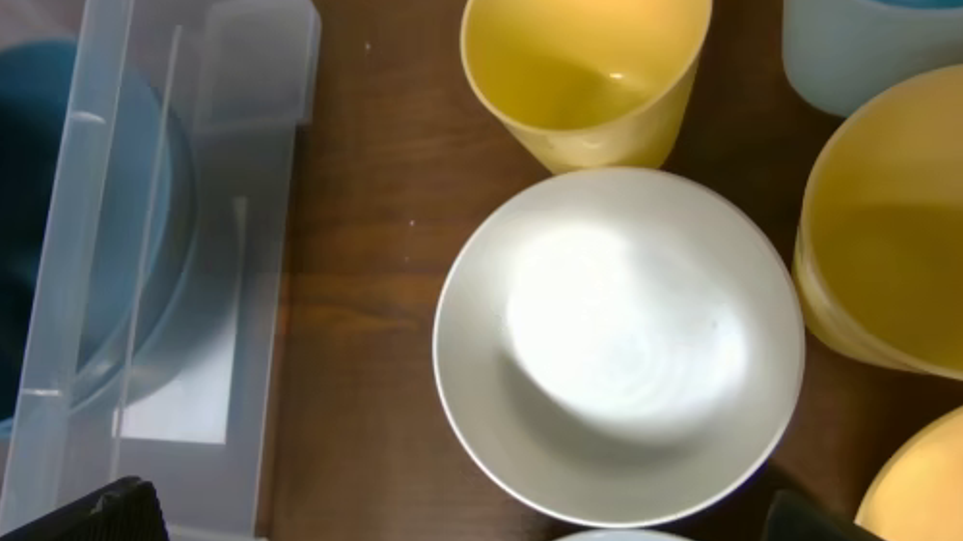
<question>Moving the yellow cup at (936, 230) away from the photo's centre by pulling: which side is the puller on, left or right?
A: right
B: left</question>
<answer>A</answer>
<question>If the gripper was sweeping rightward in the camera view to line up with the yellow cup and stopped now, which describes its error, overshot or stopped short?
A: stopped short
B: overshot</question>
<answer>A</answer>
